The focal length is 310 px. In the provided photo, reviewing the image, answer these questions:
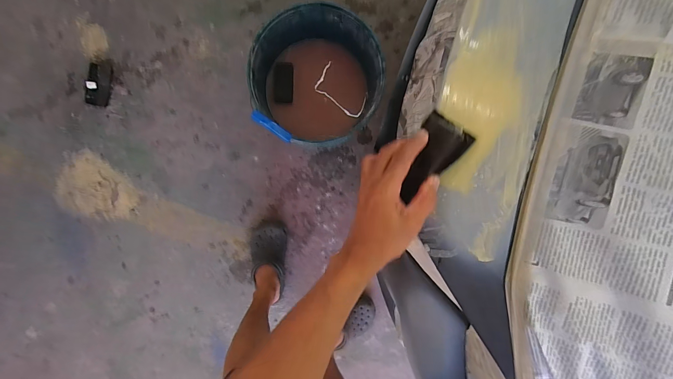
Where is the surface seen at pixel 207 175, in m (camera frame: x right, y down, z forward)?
(-0.425, -0.045, 1.027)

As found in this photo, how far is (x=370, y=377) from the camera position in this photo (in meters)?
1.109

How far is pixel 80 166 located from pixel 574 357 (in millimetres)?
1302

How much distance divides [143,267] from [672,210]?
1.268 m

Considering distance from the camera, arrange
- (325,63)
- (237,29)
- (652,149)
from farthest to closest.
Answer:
(237,29)
(325,63)
(652,149)

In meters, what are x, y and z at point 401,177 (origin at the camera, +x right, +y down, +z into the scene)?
(0.073, -0.014, 0.347)

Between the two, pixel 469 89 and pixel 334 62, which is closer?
pixel 469 89

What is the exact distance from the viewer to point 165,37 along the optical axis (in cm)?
102.6

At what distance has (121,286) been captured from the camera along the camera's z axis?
1064mm

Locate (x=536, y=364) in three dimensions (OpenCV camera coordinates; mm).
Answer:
(214, 186, 334)

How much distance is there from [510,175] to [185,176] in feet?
3.167

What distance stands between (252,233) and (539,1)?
0.933 metres

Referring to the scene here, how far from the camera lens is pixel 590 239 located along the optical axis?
11.96 inches

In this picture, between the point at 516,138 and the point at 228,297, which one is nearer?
the point at 516,138

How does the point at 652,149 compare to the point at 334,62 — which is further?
the point at 334,62

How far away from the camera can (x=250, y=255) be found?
1045 mm

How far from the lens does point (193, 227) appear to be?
1.040m

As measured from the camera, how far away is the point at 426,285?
0.482m

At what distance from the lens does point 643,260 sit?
28.5 centimetres

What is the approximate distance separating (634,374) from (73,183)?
4.519ft

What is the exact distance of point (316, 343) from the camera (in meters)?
0.306

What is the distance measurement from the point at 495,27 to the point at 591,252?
263mm

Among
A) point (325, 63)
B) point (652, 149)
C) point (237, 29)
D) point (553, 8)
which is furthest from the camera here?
point (237, 29)
